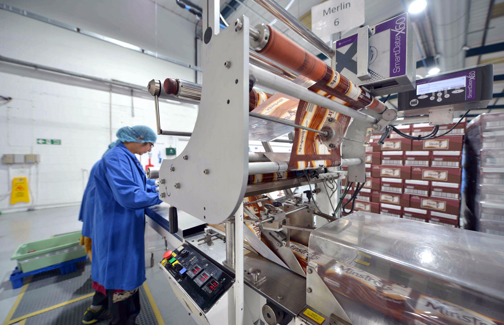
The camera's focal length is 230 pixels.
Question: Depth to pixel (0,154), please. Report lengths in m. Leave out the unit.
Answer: 2.49

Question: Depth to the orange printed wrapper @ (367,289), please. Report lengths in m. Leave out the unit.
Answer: 0.64

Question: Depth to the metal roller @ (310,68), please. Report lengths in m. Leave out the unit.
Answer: 0.65

